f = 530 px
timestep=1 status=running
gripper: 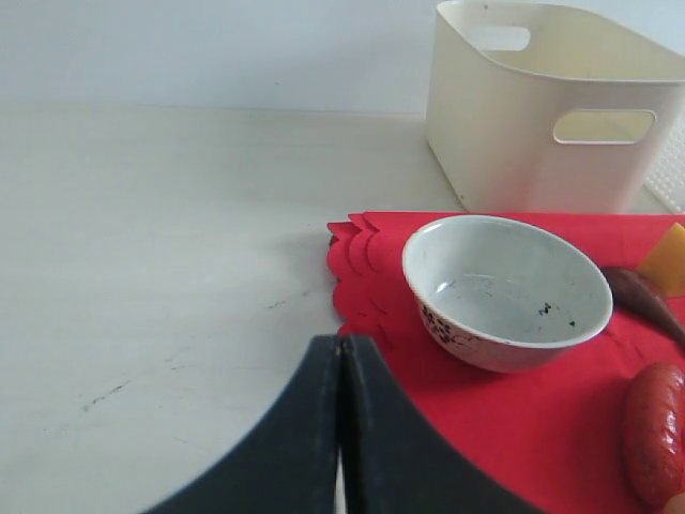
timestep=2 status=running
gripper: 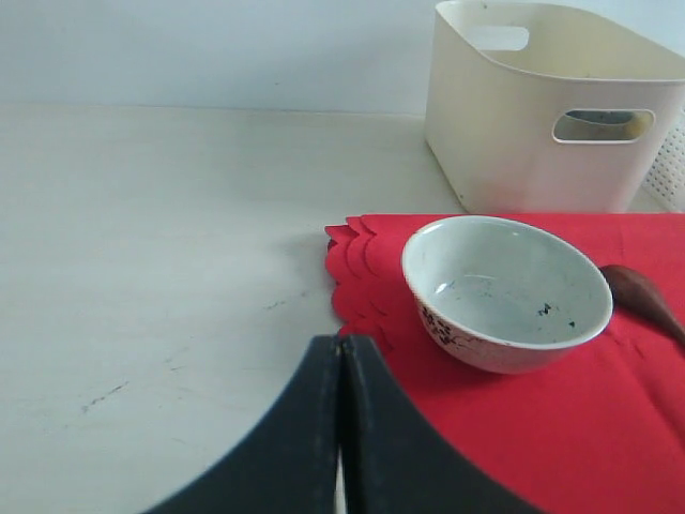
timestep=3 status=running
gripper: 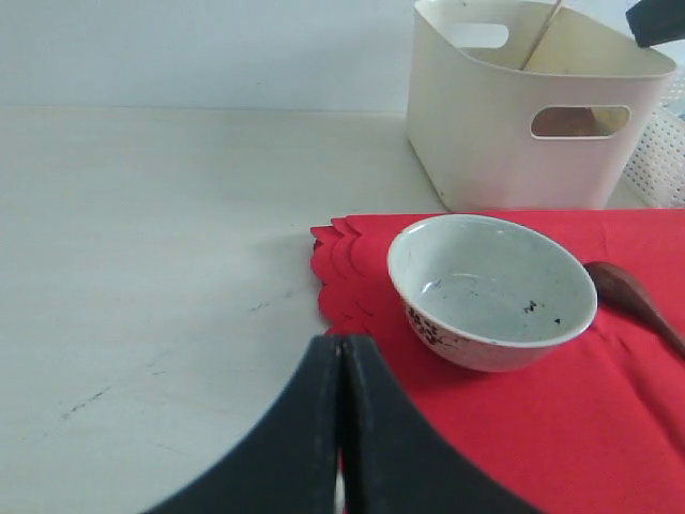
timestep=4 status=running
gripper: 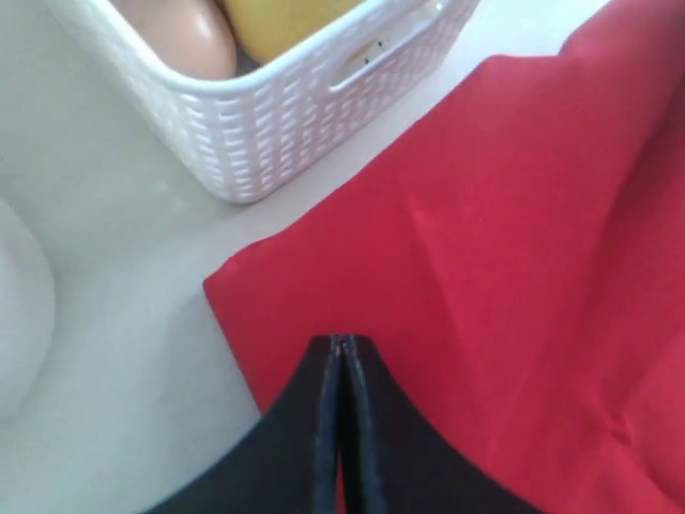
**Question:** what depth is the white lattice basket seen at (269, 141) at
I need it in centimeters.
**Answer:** 16.6 cm

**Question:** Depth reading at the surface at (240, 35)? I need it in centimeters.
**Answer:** 20.8 cm

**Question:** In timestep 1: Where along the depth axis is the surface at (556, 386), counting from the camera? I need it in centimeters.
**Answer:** 32.1 cm

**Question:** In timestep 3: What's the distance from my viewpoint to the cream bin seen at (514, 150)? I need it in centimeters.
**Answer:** 41.7 cm

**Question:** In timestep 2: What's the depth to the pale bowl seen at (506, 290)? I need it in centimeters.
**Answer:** 35.6 cm

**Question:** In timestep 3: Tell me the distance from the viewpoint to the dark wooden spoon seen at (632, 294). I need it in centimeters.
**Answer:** 37.8 cm

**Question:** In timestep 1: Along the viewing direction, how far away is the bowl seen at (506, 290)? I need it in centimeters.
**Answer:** 37.2 cm

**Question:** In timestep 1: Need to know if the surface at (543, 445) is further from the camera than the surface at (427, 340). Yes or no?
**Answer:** No

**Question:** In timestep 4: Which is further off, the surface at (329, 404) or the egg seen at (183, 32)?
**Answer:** The egg seen at (183, 32)

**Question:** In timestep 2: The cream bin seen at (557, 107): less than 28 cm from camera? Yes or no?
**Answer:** No

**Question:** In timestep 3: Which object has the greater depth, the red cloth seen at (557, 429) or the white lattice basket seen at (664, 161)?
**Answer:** The white lattice basket

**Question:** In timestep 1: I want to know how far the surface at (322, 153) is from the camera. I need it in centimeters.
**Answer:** 57.6 cm

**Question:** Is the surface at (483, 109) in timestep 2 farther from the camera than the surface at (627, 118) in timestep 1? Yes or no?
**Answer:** No

